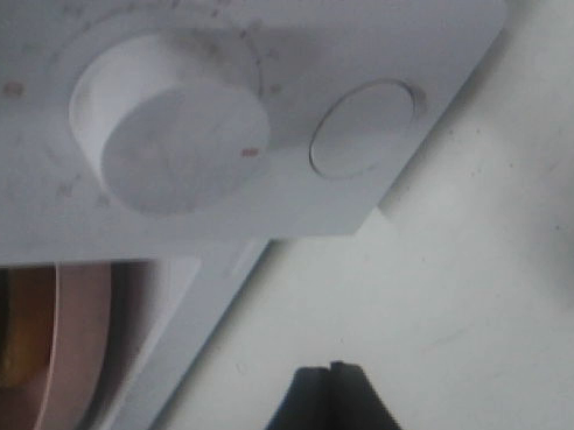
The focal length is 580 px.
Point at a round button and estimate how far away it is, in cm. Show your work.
Position in the image: (363, 127)
Endpoints: (320, 172), (405, 87)
Span in the image = sqrt((405 - 320)^2 + (172 - 87)^2) = 120 px
Physical span: about 3.4 cm
Depth = focal length * physical span / span in the image = 580 * 3.4 / 120 = 16.4 cm
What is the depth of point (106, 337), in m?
0.27
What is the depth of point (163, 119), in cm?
11.2
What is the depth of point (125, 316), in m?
0.28
